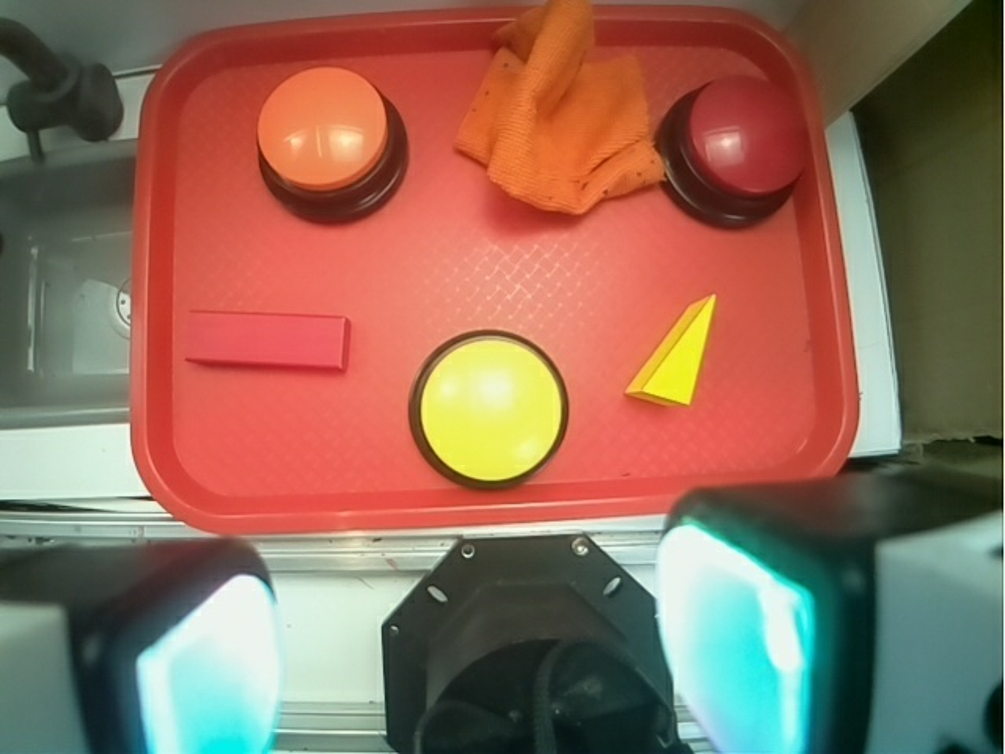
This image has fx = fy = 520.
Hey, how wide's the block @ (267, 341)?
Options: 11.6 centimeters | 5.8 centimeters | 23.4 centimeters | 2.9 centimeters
2.9 centimeters
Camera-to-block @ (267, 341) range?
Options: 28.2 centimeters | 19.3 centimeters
28.2 centimeters
